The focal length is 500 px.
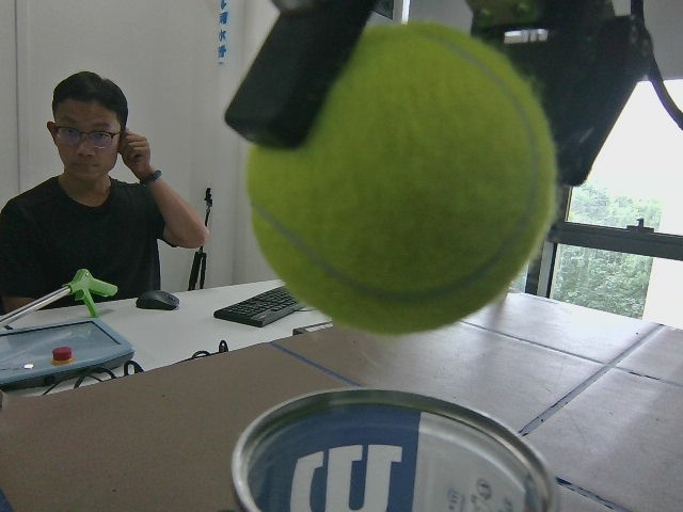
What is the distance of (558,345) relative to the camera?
91.1cm

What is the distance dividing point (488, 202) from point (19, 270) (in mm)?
1303

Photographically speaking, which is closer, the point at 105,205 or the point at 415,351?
the point at 415,351

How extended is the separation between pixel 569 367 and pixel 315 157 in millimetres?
769

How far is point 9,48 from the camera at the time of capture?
2.067 m

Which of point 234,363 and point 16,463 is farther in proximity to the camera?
point 234,363

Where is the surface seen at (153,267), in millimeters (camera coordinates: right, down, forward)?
(-538, 24, 1414)

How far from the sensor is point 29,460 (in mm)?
447

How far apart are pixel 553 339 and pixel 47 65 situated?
2.321 meters

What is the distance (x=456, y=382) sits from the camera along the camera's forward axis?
2.314 feet

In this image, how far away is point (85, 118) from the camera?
1.143m

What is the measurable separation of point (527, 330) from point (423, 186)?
0.918 m

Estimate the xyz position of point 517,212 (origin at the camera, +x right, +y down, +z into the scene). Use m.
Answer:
(0.056, -0.015, 0.159)

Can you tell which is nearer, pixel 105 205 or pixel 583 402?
pixel 583 402

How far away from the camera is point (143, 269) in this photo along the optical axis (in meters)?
1.380

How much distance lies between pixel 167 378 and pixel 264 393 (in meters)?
0.130

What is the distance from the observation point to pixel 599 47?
21.5 centimetres

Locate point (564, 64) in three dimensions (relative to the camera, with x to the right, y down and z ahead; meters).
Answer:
(0.097, -0.085, 0.217)

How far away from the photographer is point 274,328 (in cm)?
118.9

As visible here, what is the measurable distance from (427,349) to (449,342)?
2.45 inches

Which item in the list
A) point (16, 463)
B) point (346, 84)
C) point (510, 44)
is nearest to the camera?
point (346, 84)

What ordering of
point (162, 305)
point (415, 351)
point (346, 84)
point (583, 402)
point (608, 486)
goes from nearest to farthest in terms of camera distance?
point (346, 84), point (608, 486), point (583, 402), point (415, 351), point (162, 305)

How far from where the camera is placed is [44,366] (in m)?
0.818
